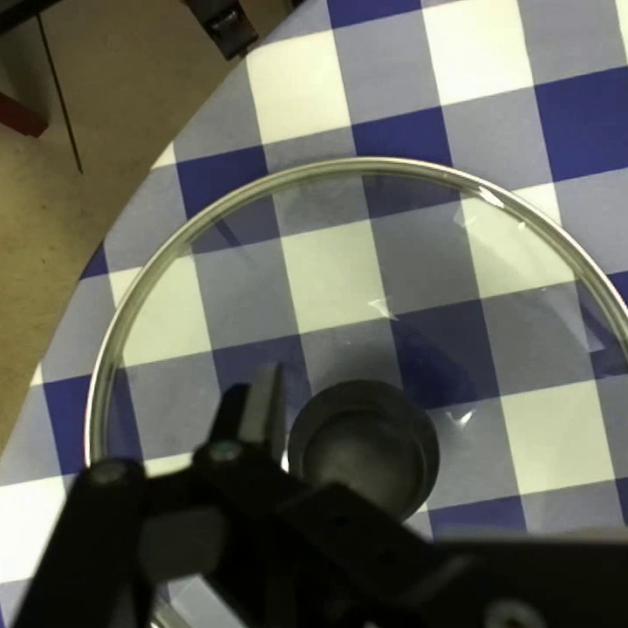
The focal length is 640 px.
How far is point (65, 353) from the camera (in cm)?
29.7
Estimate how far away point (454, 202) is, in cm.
28.1
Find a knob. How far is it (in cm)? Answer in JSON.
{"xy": [368, 435], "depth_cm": 23.5}
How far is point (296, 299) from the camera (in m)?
0.29
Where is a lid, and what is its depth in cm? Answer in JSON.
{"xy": [337, 270], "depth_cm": 28.6}
